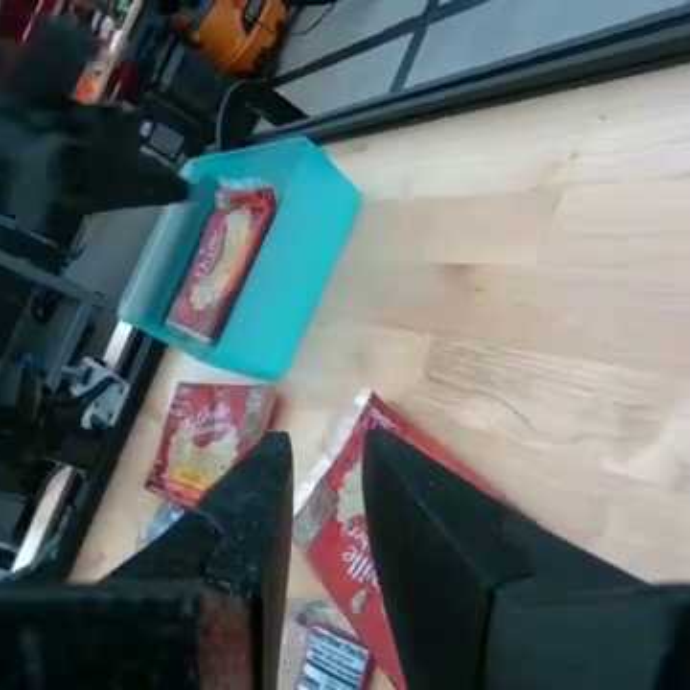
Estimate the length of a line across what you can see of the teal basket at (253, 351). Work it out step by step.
Actual size: about 18.4 cm
Opposite edges: (194, 355), (295, 139)
Size in the image = sqrt((295 - 194)^2 + (355 - 139)^2) = 238 px
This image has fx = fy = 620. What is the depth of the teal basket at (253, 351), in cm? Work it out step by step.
Depth = focal length * actual size / size in the image = 620 * 18.4 / 238 = 47.9 cm
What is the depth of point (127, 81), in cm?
290.7
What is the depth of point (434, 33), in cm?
199.0
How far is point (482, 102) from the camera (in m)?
0.410
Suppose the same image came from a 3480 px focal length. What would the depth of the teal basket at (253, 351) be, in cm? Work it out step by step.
Depth = focal length * actual size / size in the image = 3480 * 18.4 / 238 = 269.0 cm
